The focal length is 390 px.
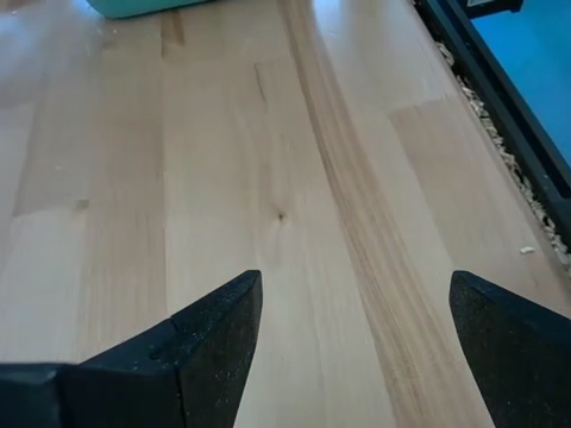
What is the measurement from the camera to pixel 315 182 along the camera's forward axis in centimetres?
21.6

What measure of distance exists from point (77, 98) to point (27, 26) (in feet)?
0.39

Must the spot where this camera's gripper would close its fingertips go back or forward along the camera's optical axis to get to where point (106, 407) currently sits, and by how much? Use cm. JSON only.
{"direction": "back", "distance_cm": 6.3}

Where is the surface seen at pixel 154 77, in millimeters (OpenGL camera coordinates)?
(-93, 97, -284)

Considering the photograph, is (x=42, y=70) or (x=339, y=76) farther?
(x=42, y=70)

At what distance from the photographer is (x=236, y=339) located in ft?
0.28

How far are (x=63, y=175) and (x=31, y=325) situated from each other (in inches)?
3.72

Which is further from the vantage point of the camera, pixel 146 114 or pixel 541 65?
pixel 541 65

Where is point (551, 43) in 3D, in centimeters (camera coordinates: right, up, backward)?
(87.1, 56.0, -118.4)

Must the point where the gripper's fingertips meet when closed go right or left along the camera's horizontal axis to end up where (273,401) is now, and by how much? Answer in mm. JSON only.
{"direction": "left", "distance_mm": 25}

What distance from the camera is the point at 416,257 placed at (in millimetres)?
183

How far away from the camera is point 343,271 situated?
187 mm

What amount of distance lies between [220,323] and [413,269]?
12.8 centimetres

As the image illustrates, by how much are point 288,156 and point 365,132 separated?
4.8cm

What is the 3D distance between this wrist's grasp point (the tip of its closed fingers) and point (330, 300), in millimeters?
76

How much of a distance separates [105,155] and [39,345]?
0.12m

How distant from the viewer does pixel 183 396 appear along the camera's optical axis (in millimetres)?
62

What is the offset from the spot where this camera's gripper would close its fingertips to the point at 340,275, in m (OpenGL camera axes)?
(0.008, -0.010, -0.078)

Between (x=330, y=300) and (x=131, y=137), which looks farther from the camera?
(x=131, y=137)

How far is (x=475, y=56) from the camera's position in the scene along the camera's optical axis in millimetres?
241

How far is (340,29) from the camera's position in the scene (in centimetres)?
27.7

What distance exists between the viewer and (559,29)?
121.2 cm

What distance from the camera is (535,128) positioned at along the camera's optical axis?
201 millimetres

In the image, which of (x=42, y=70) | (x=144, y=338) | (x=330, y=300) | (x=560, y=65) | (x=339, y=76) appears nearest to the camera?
(x=144, y=338)

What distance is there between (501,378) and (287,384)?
10.8 cm

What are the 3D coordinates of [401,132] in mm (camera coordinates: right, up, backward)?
(69, 48, -222)

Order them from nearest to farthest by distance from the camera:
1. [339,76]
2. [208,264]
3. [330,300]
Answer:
[330,300] → [208,264] → [339,76]
